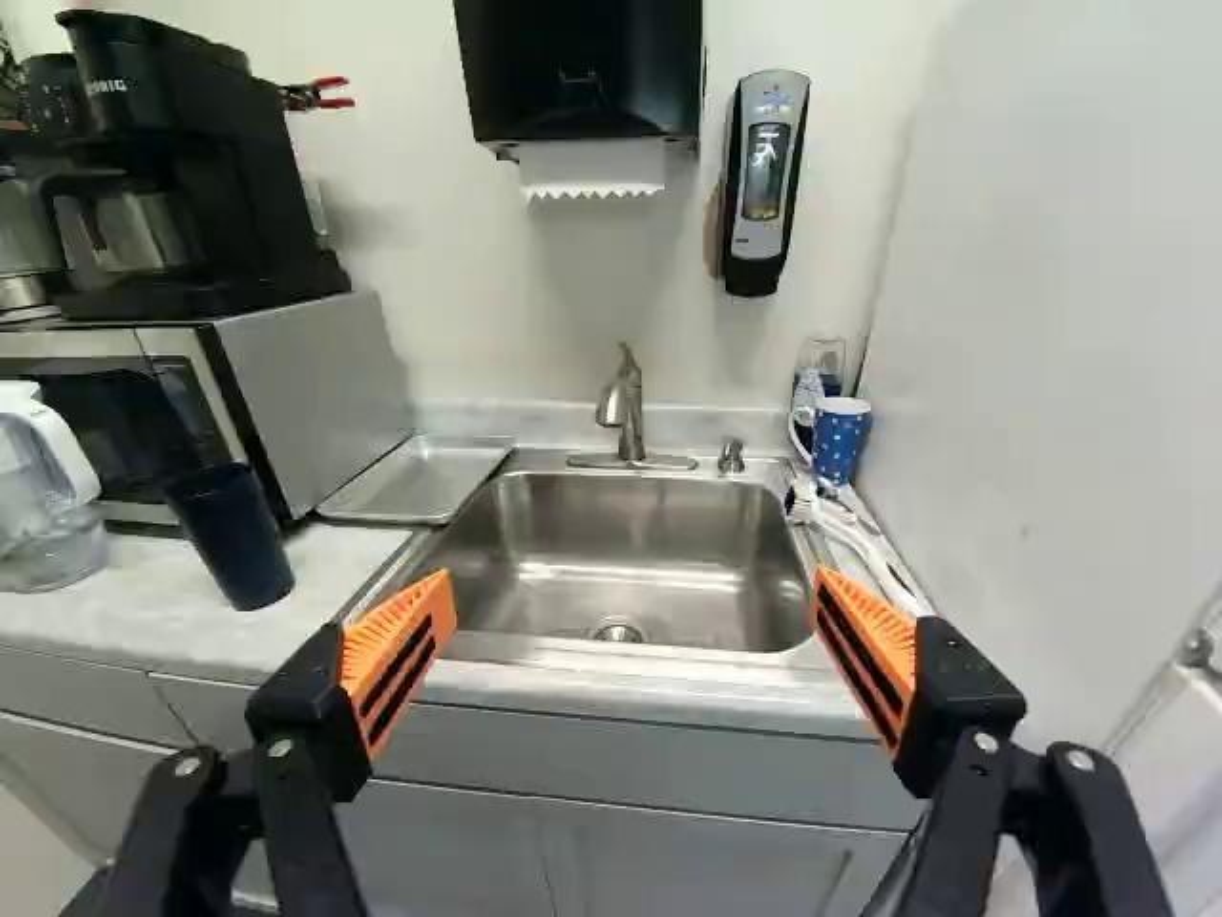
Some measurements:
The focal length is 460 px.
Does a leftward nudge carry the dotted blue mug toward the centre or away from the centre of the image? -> toward the centre
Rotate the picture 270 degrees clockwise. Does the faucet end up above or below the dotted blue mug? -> below
